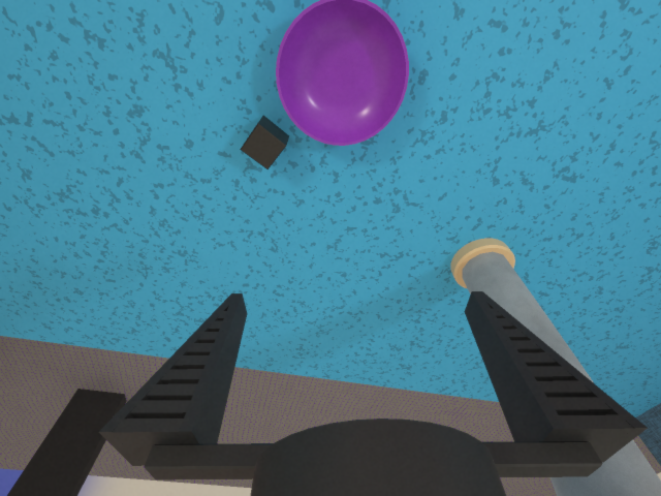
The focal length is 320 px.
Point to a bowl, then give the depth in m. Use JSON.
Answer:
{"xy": [342, 70], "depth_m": 0.335}

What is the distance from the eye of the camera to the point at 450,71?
1.115ft

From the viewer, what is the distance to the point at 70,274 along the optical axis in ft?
1.665

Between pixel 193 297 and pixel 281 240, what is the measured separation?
199mm

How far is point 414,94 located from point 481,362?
1.824ft

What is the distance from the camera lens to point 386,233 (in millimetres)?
464

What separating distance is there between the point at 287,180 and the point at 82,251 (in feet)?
1.120

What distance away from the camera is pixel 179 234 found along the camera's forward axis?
0.463 metres

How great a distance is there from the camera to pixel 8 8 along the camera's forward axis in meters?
0.305

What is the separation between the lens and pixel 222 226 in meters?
0.456

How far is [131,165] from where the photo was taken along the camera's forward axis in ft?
1.313

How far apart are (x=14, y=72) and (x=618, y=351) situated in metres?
1.045

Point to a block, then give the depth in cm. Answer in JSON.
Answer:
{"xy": [265, 143], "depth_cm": 34.7}

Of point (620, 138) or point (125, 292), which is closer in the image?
point (620, 138)

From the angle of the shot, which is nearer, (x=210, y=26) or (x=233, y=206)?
(x=210, y=26)

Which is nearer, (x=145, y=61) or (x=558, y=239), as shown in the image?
(x=145, y=61)

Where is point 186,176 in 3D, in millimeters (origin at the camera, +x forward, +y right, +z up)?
(409, -186, 93)

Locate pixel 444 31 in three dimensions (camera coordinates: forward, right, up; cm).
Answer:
(31.8, 11.5, 21.8)

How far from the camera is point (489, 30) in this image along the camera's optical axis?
1.044ft
